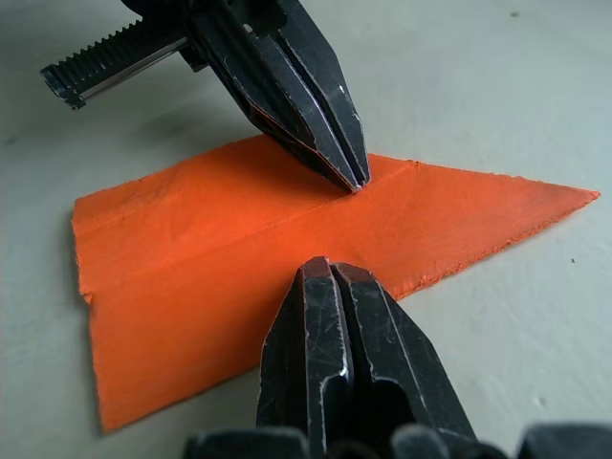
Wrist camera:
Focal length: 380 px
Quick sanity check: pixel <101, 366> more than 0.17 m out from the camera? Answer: No
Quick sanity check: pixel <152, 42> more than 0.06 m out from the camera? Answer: Yes
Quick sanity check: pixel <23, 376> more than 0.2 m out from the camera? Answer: No
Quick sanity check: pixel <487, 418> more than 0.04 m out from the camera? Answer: Yes
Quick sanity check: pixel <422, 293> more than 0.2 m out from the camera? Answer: No
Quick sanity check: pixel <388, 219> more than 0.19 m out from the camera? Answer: No
